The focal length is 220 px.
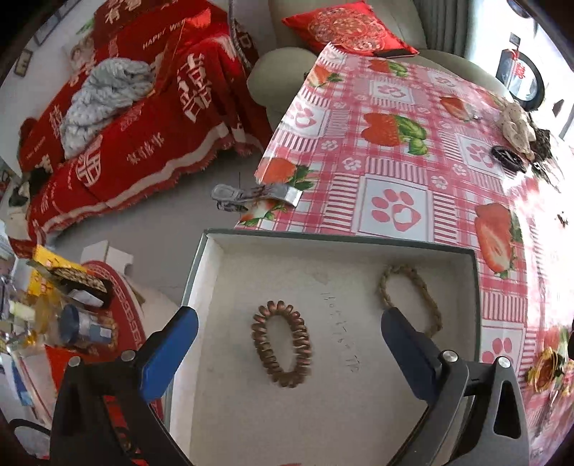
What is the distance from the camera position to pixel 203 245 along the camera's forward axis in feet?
0.53

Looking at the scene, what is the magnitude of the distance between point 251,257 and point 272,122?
560 millimetres

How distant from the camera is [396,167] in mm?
202

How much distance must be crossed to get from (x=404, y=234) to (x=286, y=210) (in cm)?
11.0

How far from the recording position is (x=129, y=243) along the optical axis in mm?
949

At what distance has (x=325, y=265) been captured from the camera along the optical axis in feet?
0.55

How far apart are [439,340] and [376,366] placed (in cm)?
5.3

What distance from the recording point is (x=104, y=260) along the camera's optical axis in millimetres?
730

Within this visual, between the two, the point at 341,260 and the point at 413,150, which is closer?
the point at 341,260

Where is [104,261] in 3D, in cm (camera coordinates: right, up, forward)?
(-82.3, -7.4, 72.7)

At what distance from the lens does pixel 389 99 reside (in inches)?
10.15

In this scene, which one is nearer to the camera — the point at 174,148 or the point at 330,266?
the point at 330,266

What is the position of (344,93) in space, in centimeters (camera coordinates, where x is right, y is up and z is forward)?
(8.6, 23.6, 27.7)

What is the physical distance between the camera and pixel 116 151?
70.4cm

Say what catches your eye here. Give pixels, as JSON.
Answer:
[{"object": "spiral hair tie", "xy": [282, 344]}]

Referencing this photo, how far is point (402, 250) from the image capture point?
141mm

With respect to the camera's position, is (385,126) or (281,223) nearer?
(281,223)

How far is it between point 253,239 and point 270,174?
93 mm
